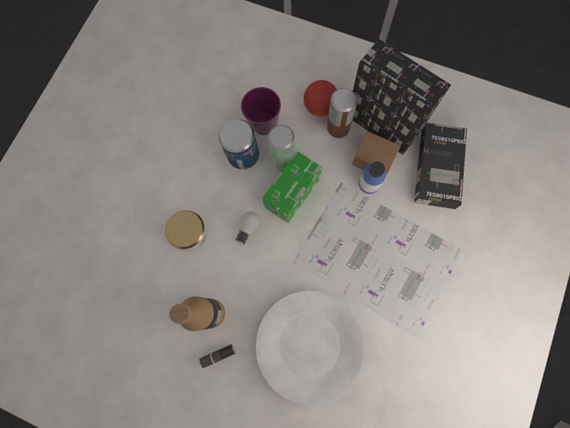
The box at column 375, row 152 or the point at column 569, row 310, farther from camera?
The point at column 569, row 310
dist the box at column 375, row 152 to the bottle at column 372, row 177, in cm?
7.7 cm
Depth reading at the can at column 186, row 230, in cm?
86.0 cm
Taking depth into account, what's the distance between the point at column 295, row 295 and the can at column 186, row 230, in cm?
26.7 cm
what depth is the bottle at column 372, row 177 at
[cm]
81.9 cm
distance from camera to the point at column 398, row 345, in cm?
82.1 cm
